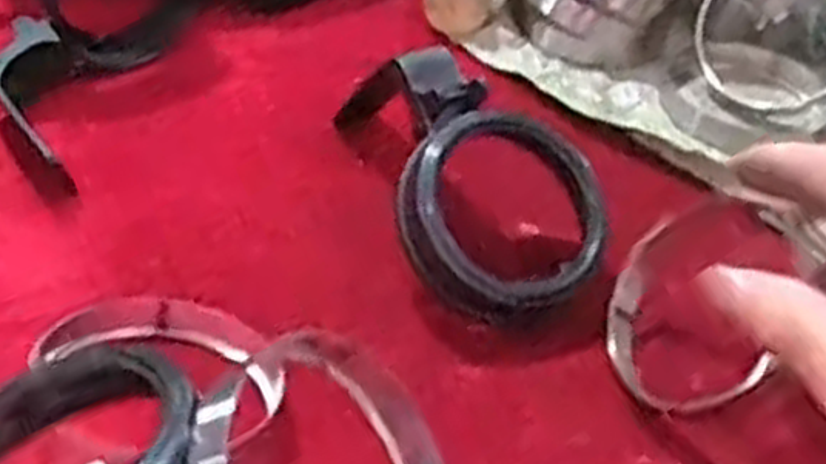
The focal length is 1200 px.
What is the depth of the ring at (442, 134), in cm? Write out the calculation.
Edges: (412, 52), (553, 312)
Actual span ≈ 10.0 cm
Apparent span = √((553 - 412)² + (312 - 52)²) = 296 px
Depth = focal length × actual span / apparent span = 1200 × 10.0 / 296 = 40.5 cm
